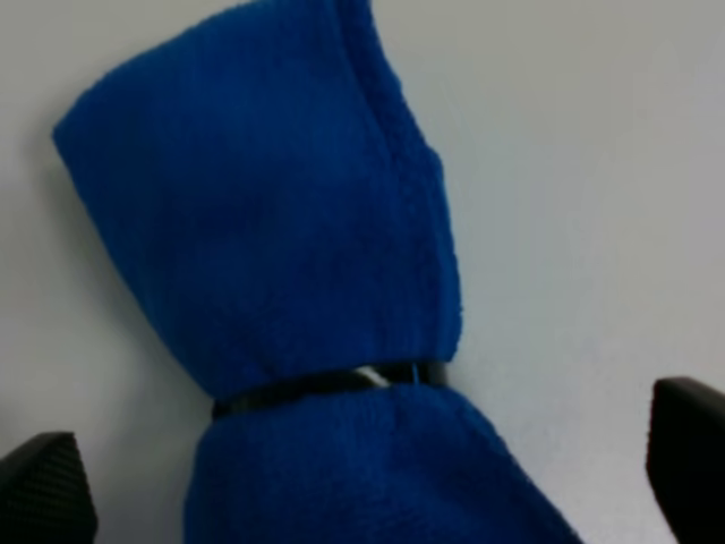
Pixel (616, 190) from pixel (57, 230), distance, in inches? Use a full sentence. The straight-line distance between pixel (616, 190) and pixel (57, 230) is 6 in.
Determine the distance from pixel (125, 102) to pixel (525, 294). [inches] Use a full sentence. The 3D distance between pixel (125, 102) and pixel (525, 294) comes to 4 in.
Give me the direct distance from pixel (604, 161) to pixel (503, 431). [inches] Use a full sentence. The 3D distance between pixel (604, 161) and pixel (503, 431) comes to 3 in.
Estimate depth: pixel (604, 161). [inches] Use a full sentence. Pixel (604, 161) lies at roughly 8 in from the camera.
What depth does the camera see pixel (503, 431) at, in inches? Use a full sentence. The camera is separated from pixel (503, 431) by 7 in.
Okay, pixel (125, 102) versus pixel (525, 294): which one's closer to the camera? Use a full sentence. Of pixel (125, 102) and pixel (525, 294), the shallower in depth is pixel (125, 102).
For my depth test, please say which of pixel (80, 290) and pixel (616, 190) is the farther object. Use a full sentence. Of pixel (80, 290) and pixel (616, 190), the camera is farther from pixel (616, 190).
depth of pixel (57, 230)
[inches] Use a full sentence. Looking through the camera, pixel (57, 230) is about 7 in away.
